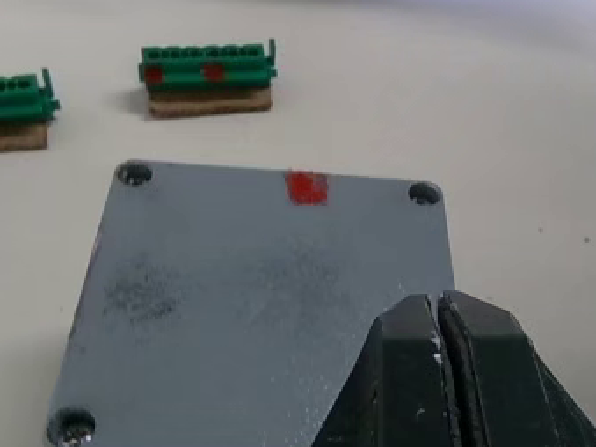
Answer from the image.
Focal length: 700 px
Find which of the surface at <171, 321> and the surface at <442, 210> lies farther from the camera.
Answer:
the surface at <442, 210>
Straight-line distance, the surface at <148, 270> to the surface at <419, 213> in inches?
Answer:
roughly 2.3 inches
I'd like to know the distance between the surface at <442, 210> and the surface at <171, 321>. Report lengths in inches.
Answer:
roughly 2.5 inches
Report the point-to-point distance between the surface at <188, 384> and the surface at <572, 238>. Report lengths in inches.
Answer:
roughly 5.6 inches
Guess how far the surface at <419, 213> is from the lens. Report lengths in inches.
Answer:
roughly 5.9 inches
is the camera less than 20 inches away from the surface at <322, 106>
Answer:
yes
